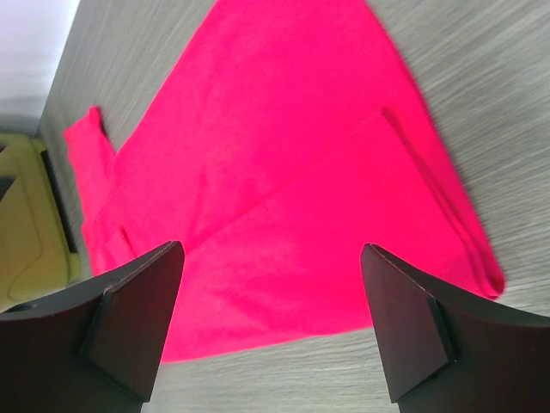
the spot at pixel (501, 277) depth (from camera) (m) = 0.202
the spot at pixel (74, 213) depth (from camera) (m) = 0.673
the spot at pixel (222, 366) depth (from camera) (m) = 0.418
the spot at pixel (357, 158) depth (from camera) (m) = 0.250
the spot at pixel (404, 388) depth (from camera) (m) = 0.099
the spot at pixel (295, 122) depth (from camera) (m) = 0.282
